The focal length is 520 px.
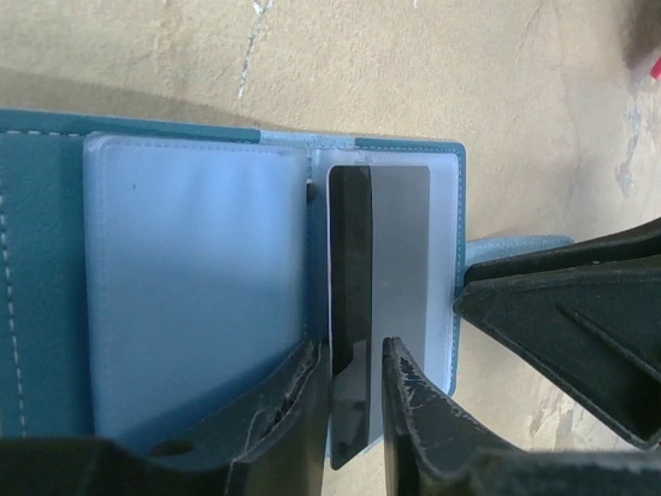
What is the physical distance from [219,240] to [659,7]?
35.8 centimetres

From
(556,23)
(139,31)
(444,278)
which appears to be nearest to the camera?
(139,31)

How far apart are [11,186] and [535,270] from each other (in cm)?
16.6

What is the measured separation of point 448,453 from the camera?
0.225ft

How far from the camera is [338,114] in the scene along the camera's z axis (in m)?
0.157

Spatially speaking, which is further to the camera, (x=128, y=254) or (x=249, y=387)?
(x=249, y=387)

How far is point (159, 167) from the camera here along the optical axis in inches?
4.10

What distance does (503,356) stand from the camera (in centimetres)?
24.7

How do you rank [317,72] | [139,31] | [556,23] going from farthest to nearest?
[556,23] > [317,72] > [139,31]

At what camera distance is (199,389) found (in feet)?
0.381

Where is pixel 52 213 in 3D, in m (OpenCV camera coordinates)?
(-0.049, -0.006, 0.098)

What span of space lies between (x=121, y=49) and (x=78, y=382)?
6.9 cm

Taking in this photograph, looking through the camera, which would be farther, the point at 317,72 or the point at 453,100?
the point at 453,100

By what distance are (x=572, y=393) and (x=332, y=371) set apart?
0.282 ft

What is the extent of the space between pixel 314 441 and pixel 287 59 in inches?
3.89

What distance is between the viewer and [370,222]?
15.3 centimetres

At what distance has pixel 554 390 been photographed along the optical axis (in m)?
0.294

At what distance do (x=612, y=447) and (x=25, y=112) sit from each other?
43.8cm

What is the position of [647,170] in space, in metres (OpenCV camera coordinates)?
(0.229, -0.056, 0.353)

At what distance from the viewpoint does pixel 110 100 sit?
0.116m

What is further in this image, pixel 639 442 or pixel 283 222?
pixel 639 442

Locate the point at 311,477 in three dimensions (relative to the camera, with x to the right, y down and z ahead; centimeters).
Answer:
(-0.4, 5.1, 11.4)

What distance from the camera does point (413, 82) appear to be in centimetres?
17.7
